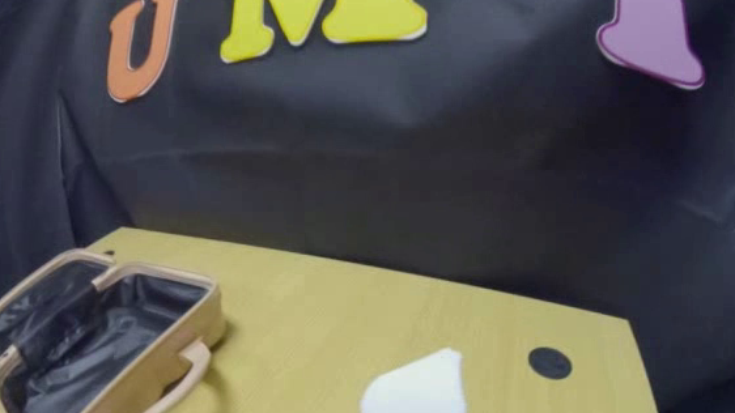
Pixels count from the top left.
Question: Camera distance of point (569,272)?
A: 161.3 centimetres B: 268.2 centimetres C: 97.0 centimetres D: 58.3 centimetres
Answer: D

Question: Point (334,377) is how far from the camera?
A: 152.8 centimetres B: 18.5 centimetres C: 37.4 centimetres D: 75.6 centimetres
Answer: C

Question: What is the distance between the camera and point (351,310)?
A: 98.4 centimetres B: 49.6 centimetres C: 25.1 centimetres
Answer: B

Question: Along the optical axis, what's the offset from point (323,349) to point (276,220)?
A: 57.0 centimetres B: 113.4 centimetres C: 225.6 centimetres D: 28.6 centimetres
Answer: D

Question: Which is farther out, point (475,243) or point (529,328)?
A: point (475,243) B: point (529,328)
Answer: A

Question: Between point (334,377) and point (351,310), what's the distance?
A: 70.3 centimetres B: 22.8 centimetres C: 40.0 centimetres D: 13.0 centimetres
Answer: D

